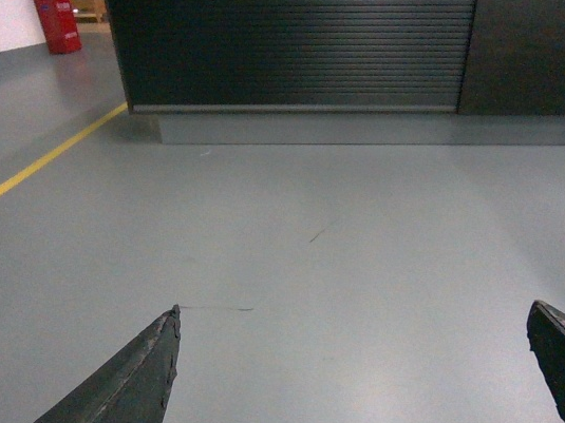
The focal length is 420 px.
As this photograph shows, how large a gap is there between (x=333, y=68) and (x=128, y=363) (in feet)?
5.37

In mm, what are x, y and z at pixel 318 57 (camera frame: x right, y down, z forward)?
(136, -574, 1586)

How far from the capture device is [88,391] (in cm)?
7.5

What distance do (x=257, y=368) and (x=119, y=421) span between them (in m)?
0.79

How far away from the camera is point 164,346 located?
0.09 metres

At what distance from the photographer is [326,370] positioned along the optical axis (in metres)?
0.81

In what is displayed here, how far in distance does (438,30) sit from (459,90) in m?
0.23

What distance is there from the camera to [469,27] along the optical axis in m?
1.51

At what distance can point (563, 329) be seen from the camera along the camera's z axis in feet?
0.26

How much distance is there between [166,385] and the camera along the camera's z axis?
9.1 centimetres

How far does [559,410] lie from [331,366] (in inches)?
30.77

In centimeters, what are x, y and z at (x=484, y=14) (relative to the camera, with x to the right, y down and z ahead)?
(72.1, -70.7, 148.4)

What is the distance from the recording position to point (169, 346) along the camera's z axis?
94 mm

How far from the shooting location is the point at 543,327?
8.7cm

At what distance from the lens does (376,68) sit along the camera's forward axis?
1.59m

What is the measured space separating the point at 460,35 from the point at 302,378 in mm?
1359

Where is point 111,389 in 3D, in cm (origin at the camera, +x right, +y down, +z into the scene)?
(-3.0, 3.1, 7.4)
